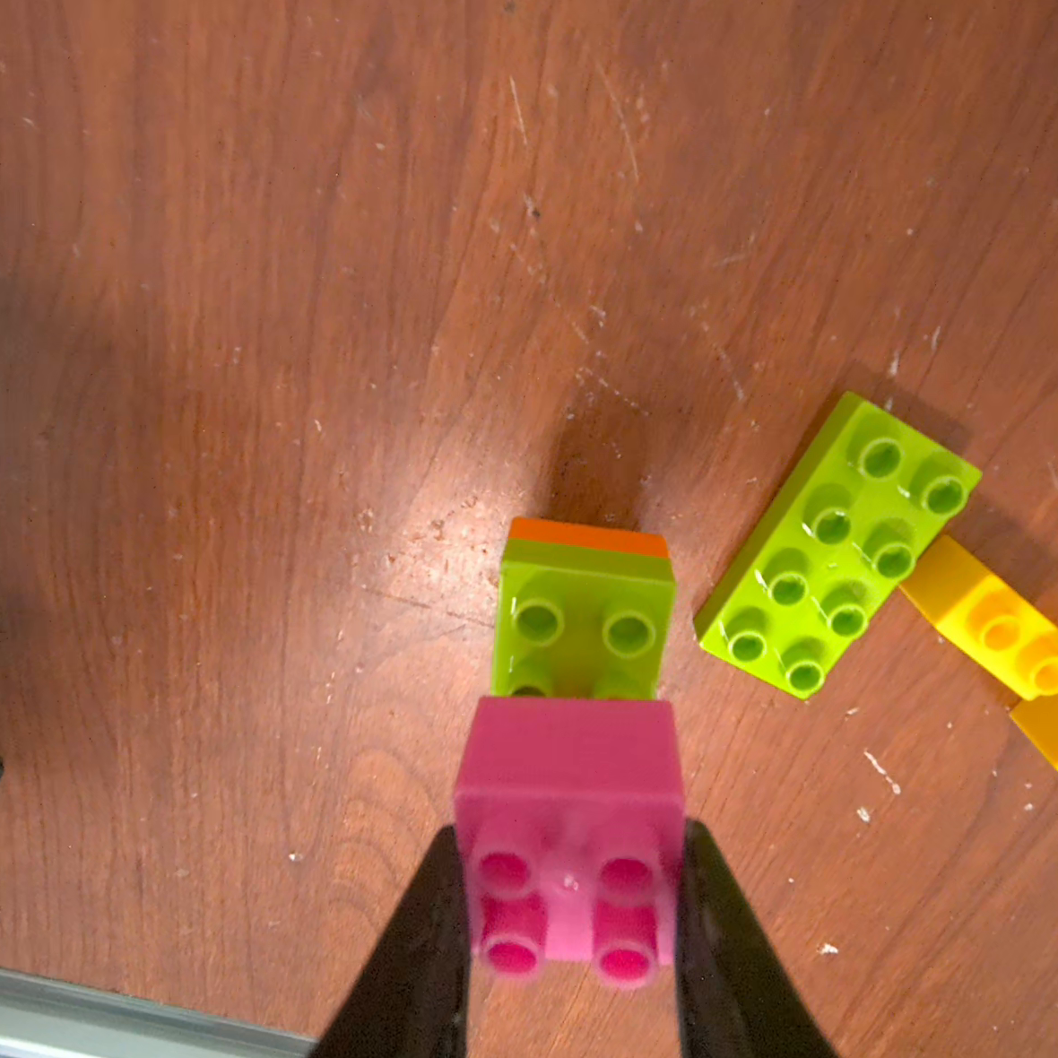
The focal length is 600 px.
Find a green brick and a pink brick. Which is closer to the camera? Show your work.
Green brick: at (874, 489), depth ≈ 13.0 cm
Pink brick: at (569, 807), depth ≈ 7.8 cm
Depths: 7.8 < 13.0
Answer: pink brick
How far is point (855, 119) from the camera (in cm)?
11.4
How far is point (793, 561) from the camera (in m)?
0.136
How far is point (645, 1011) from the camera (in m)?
0.212
